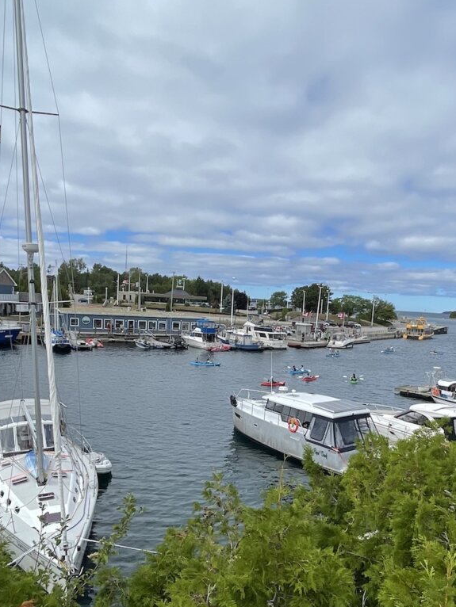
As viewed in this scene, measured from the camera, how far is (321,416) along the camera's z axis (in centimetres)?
2019

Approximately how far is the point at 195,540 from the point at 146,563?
0.88 meters

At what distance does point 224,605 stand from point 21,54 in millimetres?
16244

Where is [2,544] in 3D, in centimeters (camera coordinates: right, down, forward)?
(-170, 187, 384)

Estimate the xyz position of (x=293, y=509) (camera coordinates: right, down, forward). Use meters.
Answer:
(0.50, 1.59, 3.71)

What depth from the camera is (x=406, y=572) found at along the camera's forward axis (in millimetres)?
2746

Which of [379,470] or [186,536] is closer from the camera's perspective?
[186,536]

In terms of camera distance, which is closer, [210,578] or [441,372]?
[210,578]

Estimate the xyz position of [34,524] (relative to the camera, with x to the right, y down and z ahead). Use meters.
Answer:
(-4.49, 5.32, 11.87)

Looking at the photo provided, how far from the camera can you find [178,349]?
76.6 meters

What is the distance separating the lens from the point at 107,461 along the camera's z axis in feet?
72.4

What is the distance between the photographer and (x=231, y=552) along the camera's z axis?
116 inches

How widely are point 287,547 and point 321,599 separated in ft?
1.46

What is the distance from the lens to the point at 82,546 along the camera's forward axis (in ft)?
38.7

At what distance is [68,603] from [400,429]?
1886 centimetres

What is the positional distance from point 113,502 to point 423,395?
30938 millimetres

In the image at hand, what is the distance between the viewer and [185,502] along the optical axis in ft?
62.6

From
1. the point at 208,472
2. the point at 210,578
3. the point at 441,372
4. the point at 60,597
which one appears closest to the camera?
the point at 210,578

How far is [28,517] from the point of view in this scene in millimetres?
12095

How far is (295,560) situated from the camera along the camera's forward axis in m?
2.80

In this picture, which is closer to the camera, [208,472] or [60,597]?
[60,597]

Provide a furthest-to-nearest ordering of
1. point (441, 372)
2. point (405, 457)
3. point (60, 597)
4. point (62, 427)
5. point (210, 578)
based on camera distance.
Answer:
point (441, 372) → point (62, 427) → point (405, 457) → point (60, 597) → point (210, 578)

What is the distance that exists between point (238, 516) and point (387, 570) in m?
1.02
